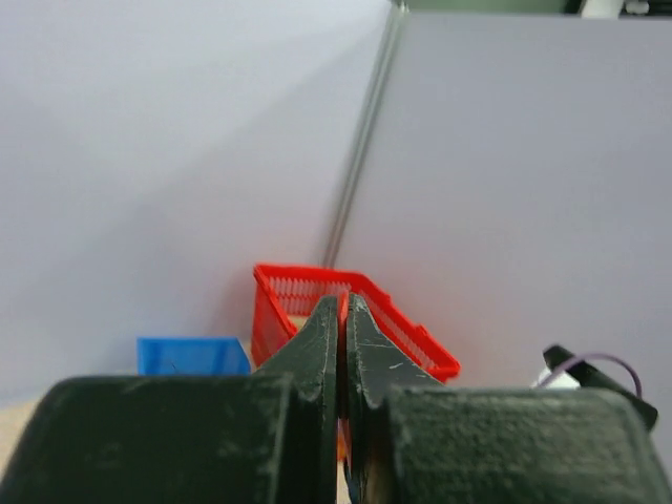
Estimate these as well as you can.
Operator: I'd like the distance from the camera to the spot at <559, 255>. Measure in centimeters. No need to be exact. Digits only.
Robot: 77
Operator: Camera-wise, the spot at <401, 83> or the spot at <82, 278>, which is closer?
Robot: spot at <82, 278>
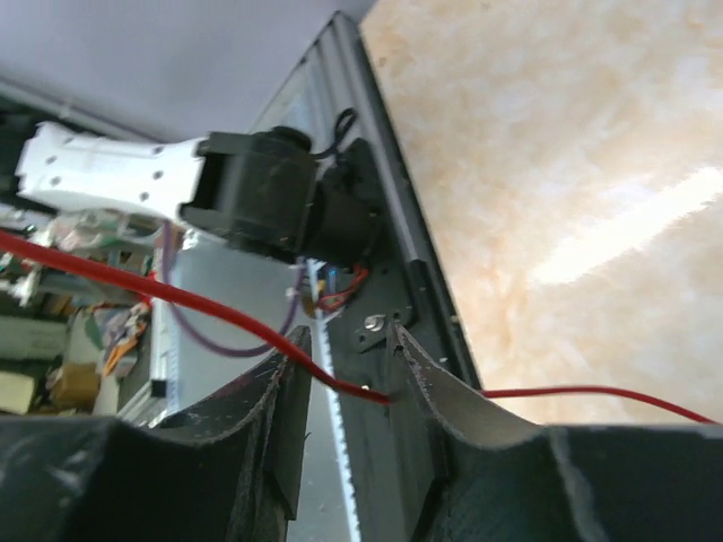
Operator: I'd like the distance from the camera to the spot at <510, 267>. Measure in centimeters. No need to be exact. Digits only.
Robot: 28
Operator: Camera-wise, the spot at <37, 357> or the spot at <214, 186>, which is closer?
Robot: spot at <214, 186>
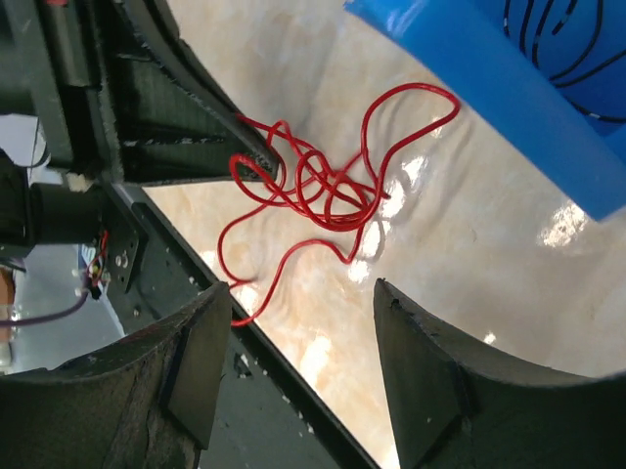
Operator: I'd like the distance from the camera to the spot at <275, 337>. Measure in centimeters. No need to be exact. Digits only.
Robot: 24
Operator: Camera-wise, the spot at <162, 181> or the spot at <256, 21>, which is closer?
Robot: spot at <162, 181>
